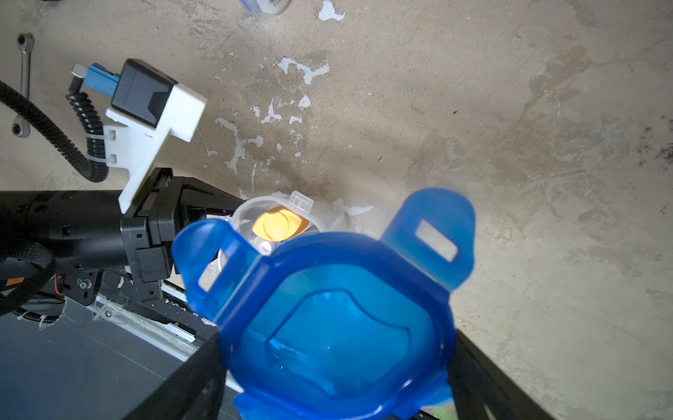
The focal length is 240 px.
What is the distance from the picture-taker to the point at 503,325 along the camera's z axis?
0.270 meters

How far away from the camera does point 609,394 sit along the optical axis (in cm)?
25.8

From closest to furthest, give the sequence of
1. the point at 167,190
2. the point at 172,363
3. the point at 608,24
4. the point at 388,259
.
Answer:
1. the point at 388,259
2. the point at 167,190
3. the point at 608,24
4. the point at 172,363

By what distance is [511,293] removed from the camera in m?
0.266

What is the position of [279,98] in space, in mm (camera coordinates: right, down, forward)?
(-68, -127, 291)

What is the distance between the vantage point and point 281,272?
76mm

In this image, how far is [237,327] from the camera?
0.082 metres

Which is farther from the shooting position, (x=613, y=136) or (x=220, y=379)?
(x=613, y=136)

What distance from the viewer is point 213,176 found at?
0.314m

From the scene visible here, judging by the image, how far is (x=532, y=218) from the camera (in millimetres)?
256

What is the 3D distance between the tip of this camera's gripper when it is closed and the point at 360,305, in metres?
0.027

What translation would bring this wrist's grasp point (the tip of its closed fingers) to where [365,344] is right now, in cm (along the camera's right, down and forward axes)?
(1.0, -0.5, -1.0)

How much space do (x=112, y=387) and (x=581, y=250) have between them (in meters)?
0.650

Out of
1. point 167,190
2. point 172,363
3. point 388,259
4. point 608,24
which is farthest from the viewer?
point 172,363

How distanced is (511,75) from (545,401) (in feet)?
1.120

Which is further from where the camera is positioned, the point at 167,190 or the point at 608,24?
the point at 608,24

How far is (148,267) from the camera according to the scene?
0.162m

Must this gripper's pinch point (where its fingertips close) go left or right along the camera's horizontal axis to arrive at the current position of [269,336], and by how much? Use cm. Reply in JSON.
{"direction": "left", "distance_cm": 2.4}

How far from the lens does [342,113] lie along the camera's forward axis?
0.920 feet

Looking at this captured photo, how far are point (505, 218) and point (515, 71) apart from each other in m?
0.145

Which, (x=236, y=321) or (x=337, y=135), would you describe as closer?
(x=236, y=321)

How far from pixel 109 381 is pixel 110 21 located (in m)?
0.488

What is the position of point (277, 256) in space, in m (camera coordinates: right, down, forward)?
(-0.018, 0.014, 0.076)

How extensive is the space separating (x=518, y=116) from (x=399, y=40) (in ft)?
0.490

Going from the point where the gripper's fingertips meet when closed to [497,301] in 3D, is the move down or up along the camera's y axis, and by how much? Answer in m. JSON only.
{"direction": "down", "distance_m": 0.048}

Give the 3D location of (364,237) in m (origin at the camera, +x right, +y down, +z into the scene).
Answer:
(0.010, 0.008, 0.076)

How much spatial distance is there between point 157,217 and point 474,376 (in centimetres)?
18.8
